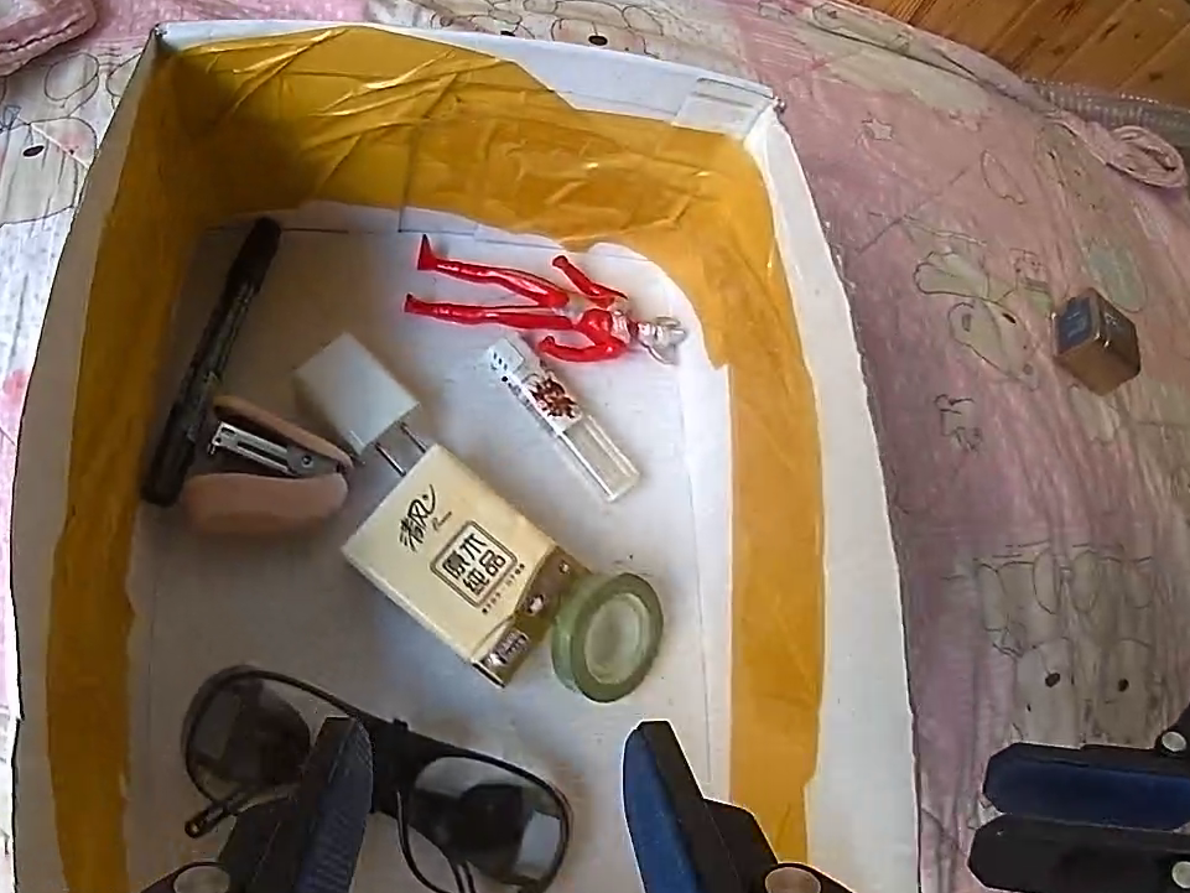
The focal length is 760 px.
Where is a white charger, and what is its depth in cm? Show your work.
Position in the image: (358, 395)
Edges: (336, 435), (393, 378)
Span in the image = √((393 − 336)² + (435 − 378)²) = 81 px
True span ≈ 3.1 cm
Distance = focal length × true span / span in the image = 760 × 3.1 / 81 = 29.1 cm
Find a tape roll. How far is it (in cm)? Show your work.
Position in the image: (607, 634)
Edges: (578, 693), (637, 574)
Span in the image = √((637 − 578)² + (693 − 574)²) = 133 px
True span ≈ 4.9 cm
Distance = focal length × true span / span in the image = 760 × 4.9 / 133 = 28.0 cm
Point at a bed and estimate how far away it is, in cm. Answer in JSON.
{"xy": [1053, 508], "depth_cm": 36.3}
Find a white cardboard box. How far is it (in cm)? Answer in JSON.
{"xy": [836, 446], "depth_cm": 21.1}
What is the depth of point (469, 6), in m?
0.376
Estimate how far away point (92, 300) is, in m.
0.191
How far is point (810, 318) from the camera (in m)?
0.224
